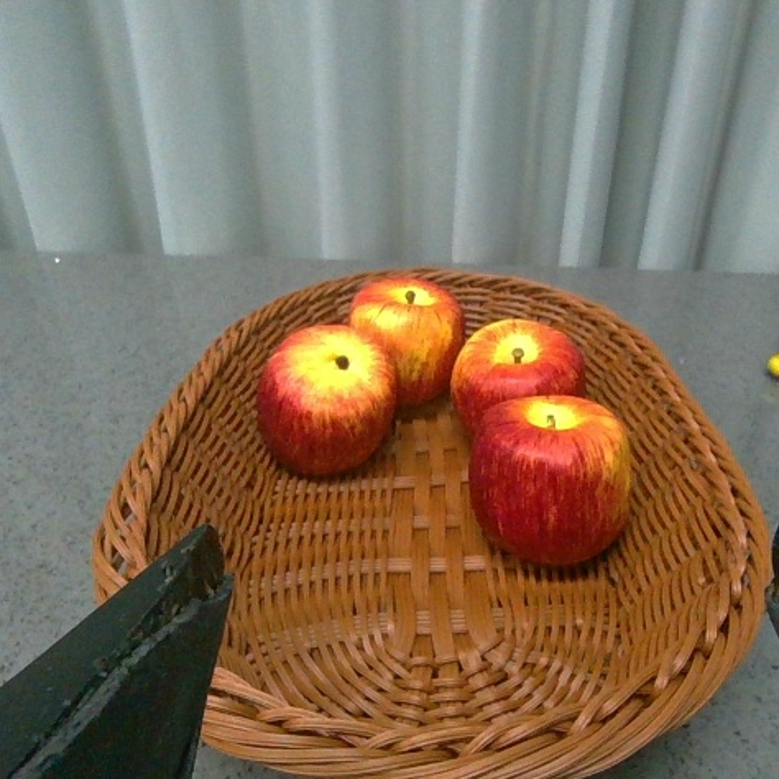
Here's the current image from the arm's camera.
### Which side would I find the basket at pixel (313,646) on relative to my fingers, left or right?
Left

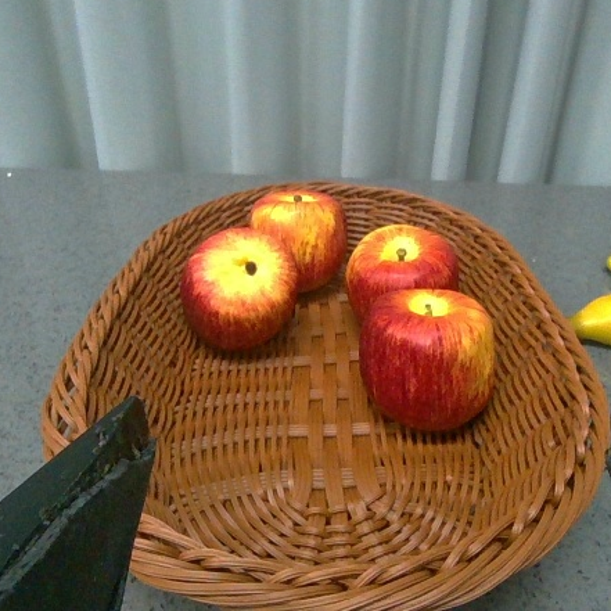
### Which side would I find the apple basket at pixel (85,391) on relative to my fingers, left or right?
Left

